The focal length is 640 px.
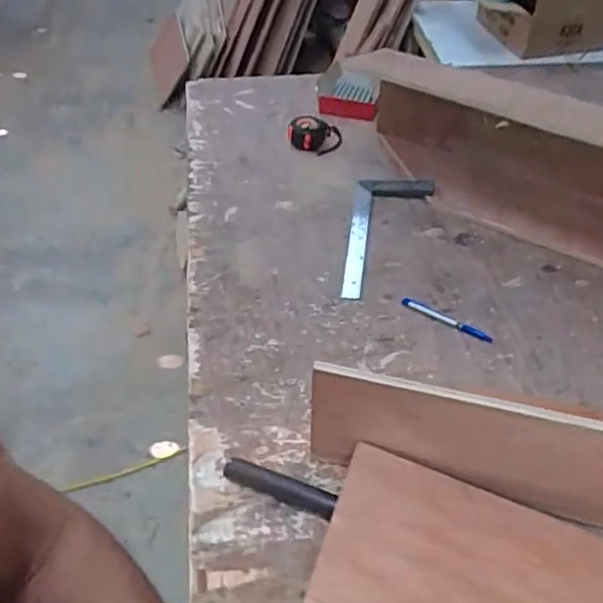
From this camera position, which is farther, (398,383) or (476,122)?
(476,122)

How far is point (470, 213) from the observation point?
3.540ft

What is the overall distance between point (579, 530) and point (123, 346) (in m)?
1.377

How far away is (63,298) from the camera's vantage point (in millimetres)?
1898

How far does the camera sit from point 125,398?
5.534 feet

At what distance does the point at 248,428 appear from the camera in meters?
0.791

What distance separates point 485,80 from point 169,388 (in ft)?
3.525

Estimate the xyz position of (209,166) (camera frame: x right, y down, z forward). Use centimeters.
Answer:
(-15.8, -23.2, 112.7)

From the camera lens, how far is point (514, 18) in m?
1.527

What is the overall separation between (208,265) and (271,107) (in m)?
0.520

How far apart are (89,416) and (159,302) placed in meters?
0.383

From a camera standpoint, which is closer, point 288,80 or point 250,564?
point 250,564

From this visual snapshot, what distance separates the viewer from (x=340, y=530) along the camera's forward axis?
62.8 centimetres

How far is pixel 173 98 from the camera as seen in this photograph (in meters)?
2.365

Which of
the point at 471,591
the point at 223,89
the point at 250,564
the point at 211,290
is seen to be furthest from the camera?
the point at 223,89

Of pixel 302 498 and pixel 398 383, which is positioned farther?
pixel 302 498

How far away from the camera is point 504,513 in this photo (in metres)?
0.648

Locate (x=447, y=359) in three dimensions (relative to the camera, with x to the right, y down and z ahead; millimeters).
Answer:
(200, 79, 862)

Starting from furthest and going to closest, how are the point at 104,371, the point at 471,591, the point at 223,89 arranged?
1. the point at 104,371
2. the point at 223,89
3. the point at 471,591

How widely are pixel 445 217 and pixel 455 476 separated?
0.525 metres

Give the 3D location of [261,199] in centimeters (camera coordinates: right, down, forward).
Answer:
(-6.7, -17.4, 110.6)

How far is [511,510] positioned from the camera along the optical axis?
0.653 metres

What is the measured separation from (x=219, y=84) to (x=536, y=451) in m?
1.003
